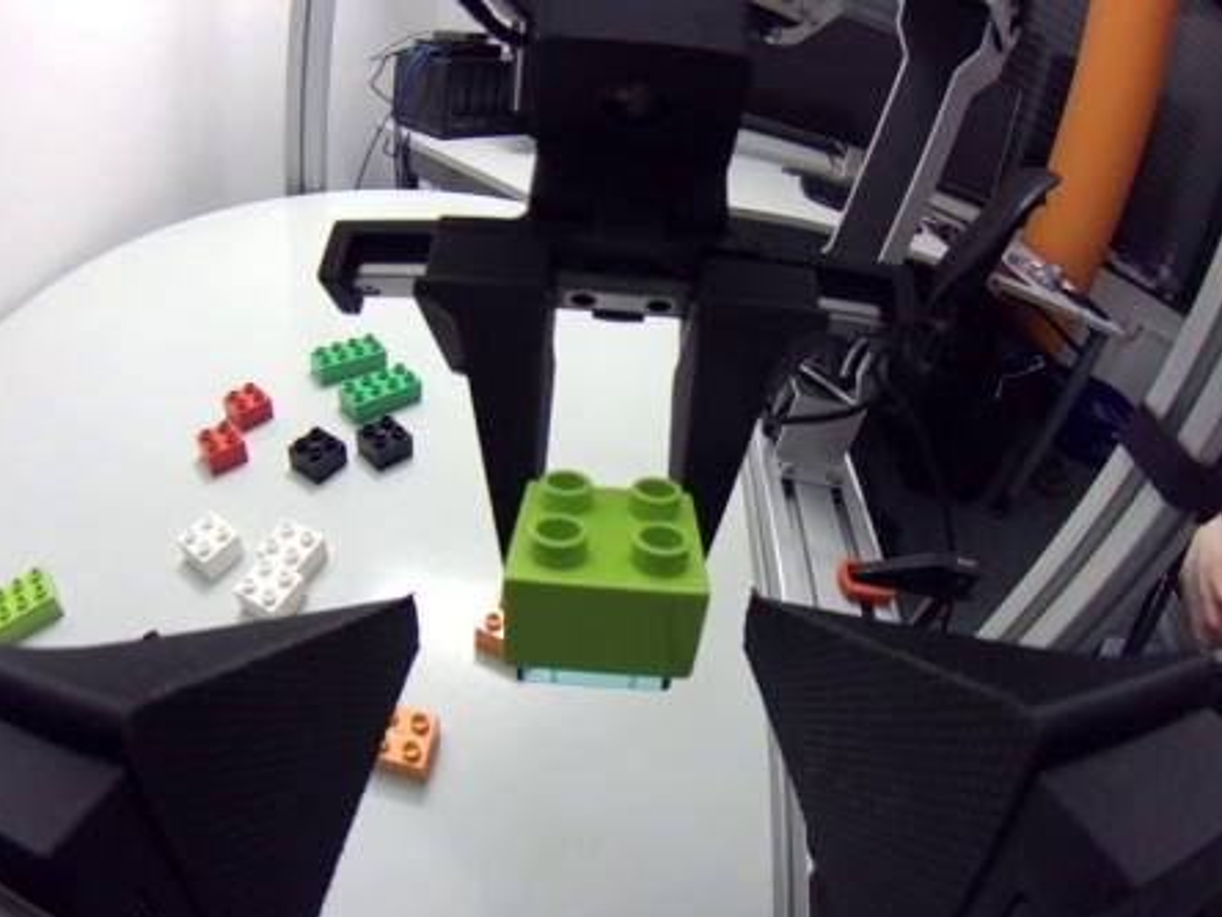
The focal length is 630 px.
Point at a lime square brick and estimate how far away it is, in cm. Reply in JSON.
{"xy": [609, 579], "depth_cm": 9.8}
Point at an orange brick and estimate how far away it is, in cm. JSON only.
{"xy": [414, 733], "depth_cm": 27.2}
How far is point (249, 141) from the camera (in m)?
1.003
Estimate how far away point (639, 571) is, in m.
0.101
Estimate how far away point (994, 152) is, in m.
1.436
